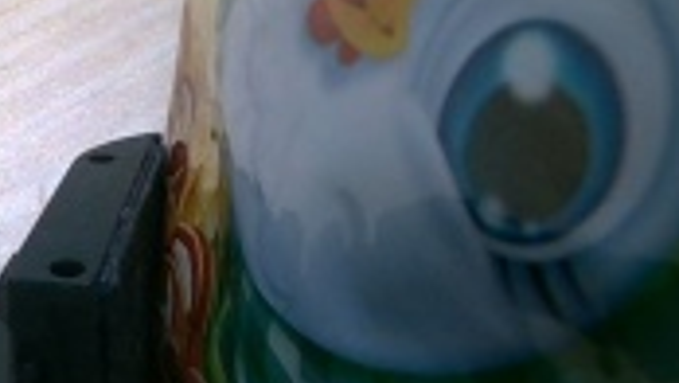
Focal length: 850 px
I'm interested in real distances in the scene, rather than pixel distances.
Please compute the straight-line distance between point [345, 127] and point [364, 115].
Straight line: 0.2 cm.
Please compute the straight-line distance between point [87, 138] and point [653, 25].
Straight line: 10.0 cm.
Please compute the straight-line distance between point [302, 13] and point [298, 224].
Straight line: 1.7 cm.
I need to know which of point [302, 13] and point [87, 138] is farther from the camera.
Point [87, 138] is further away.
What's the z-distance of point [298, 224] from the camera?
It's about 6.7 cm away.
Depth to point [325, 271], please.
6.5 cm.
